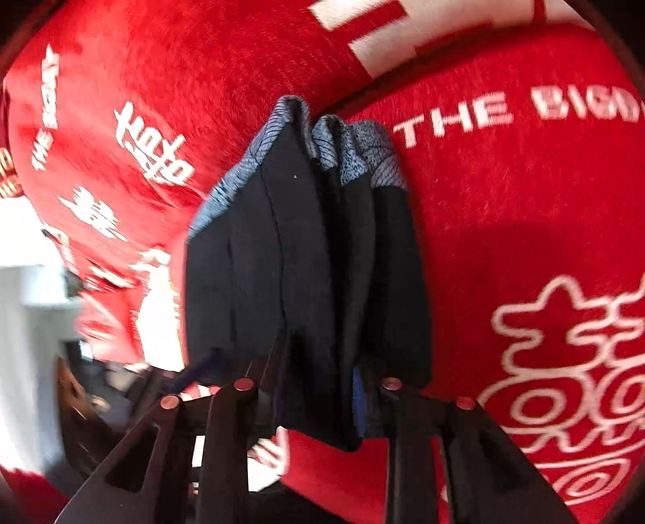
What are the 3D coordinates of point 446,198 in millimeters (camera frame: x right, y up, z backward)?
(83, 49, -141)

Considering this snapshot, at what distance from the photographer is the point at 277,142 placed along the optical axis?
142 millimetres

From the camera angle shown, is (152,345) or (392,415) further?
(152,345)

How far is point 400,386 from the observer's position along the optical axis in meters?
0.078

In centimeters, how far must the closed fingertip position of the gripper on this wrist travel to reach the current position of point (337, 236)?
5.7

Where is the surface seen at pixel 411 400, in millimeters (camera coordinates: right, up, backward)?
(30, -42, -70)

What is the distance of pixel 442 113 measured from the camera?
136mm

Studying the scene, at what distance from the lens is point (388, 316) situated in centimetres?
12.7

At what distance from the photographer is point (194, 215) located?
0.382 meters

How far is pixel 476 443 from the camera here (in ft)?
0.160

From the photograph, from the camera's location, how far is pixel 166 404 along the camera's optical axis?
2.50 inches

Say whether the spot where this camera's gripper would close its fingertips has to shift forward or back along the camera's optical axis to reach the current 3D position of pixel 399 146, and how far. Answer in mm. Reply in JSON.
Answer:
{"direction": "forward", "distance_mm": 33}

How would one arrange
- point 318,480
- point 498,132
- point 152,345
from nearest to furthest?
point 498,132 < point 318,480 < point 152,345

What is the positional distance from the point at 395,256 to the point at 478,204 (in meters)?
0.067

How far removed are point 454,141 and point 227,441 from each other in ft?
0.649

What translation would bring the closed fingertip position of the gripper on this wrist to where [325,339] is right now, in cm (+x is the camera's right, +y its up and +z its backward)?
(0.1, 0.4, 0.9)

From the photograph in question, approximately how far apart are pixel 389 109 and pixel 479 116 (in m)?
0.075

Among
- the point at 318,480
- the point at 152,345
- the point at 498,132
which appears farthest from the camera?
the point at 152,345

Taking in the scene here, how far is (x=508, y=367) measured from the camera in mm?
110

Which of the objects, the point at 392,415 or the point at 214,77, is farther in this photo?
the point at 214,77

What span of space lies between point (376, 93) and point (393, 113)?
0.032 meters

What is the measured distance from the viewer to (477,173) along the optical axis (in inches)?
4.94

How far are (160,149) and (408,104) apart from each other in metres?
0.252

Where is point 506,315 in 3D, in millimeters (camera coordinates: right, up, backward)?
(111, -25, -114)

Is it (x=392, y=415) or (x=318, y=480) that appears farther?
(x=318, y=480)

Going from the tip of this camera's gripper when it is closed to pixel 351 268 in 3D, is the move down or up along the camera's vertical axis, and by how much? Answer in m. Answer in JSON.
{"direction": "up", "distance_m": 0.039}

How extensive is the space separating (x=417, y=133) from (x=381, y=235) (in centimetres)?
9.3
